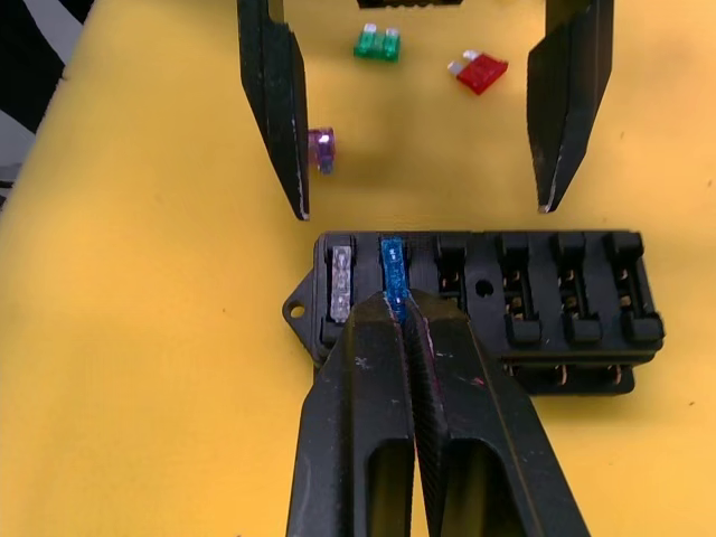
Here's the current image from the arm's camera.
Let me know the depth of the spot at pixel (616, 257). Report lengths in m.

0.114 meters

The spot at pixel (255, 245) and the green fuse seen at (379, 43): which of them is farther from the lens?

The green fuse seen at (379, 43)

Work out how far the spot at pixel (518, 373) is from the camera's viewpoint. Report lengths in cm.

12.2 centimeters

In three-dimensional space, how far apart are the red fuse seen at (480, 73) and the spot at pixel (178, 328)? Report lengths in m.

0.145 meters

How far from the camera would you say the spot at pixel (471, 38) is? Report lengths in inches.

7.1 inches

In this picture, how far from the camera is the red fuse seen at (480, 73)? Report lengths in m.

0.171 meters

